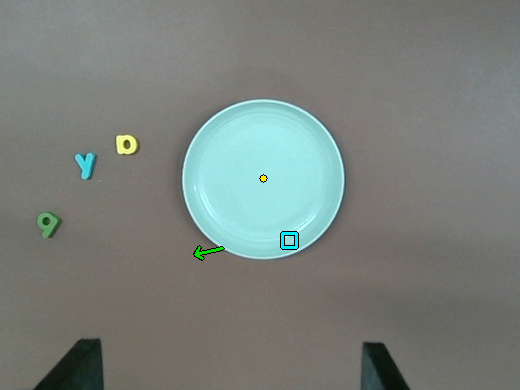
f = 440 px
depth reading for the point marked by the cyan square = 56.7cm
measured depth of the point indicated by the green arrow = 58.8cm
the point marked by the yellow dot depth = 56.1cm
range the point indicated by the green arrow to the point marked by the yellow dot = 13.6cm
